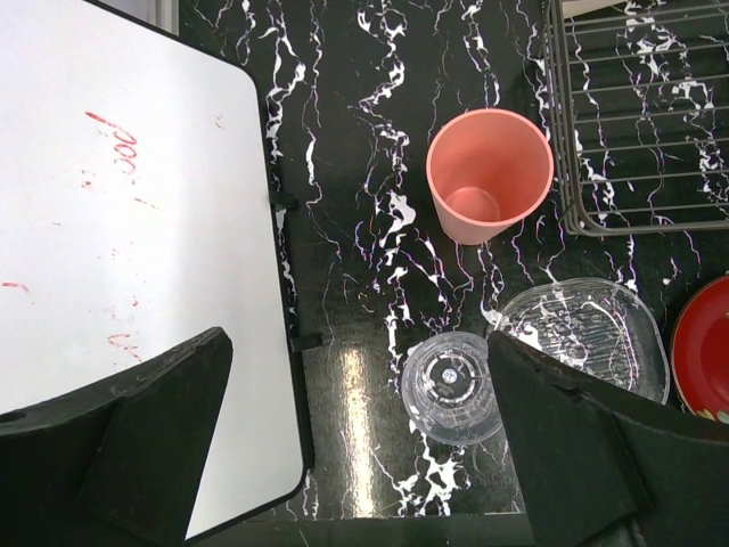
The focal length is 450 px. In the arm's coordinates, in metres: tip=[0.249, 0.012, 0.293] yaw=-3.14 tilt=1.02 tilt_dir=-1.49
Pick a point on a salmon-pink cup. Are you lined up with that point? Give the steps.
Salmon-pink cup: at (490, 168)
Going straight down, the gripper lands at: (399, 340)
Gap right in the image ≈ 0.081 m
Gap up in the image ≈ 0.151 m
Image right, in the arm's axes = (cos(yaw), sin(yaw)) = (cos(-3.14), sin(-3.14)) = (-1.000, -0.002)
Image up, in the arm's axes = (-sin(yaw), cos(yaw)) = (0.002, -1.000)
Move = gap right × image right + gap up × image up = 0.081 × (-1.000, -0.002) + 0.151 × (0.002, -1.000) = (-0.081, -0.151) m
Goal = tip + move = (0.249, 0.012) + (-0.081, -0.151) = (0.168, -0.139) m
Length of the move = √((-0.081)² + (-0.151)²) = 0.171 m
Lined up (within 0.02 m)? 0.171 ≥ 0.02, so no
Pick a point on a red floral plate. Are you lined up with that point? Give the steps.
Red floral plate: at (699, 348)
Going straight down, the gripper lands at: (399, 340)
Gap right in the image ≈ 0.259 m
Gap up in the image ≈ -0.003 m
Image right, in the arm's axes = (cos(yaw), sin(yaw)) = (cos(-3.14), sin(-3.14)) = (-1.000, -0.002)
Image up, in the arm's axes = (-sin(yaw), cos(yaw)) = (0.002, -1.000)
Move = gap right × image right + gap up × image up = 0.259 × (-1.000, -0.002) + (-0.003) × (0.002, -1.000) = (-0.259, 0.002) m
Goal = tip + move = (0.249, 0.012) + (-0.259, 0.002) = (-0.010, 0.014) m
Length of the move = √((-0.259)² + 0.002²) = 0.259 m
Lined up (within 0.02 m)? 0.259 ≥ 0.02, so no
